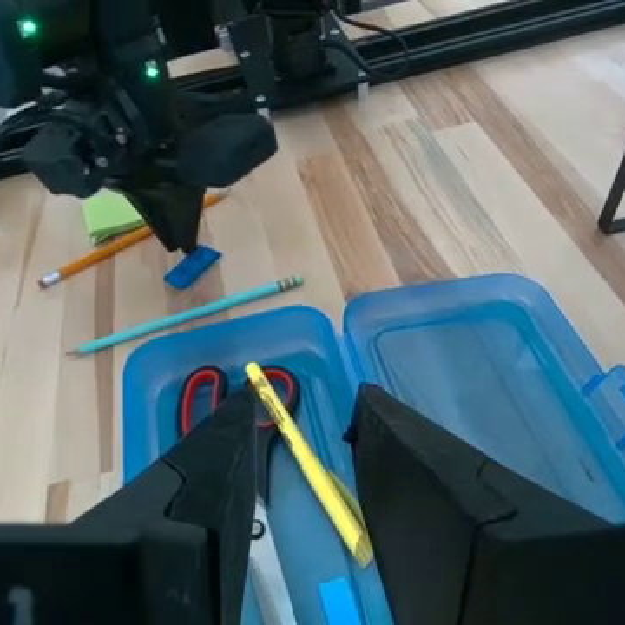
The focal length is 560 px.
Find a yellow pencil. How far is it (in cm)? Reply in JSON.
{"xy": [328, 492], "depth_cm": 31.4}
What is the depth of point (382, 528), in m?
0.086
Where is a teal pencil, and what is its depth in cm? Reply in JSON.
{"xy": [294, 280], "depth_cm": 43.7}
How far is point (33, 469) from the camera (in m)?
0.371
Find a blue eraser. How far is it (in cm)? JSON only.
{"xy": [202, 259], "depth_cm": 47.2}
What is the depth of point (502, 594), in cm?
5.4
